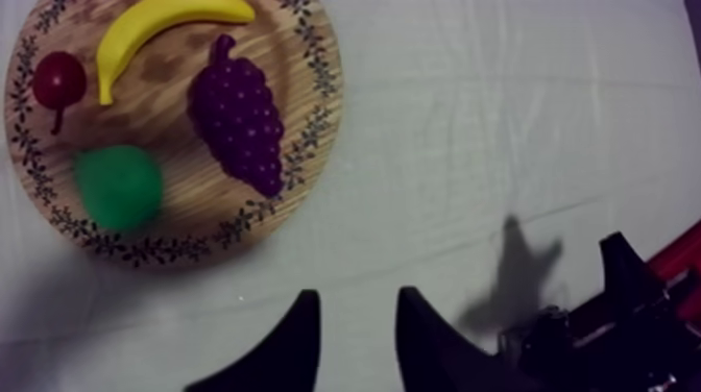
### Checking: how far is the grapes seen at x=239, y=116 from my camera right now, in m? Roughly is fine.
0.31 m

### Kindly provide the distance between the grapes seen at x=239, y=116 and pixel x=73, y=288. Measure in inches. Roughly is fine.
9 in

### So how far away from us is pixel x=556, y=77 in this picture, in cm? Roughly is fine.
48 cm

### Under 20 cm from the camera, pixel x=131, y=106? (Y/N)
N

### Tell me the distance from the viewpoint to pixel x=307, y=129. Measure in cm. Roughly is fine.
36 cm

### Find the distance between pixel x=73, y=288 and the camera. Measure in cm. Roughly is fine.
31 cm

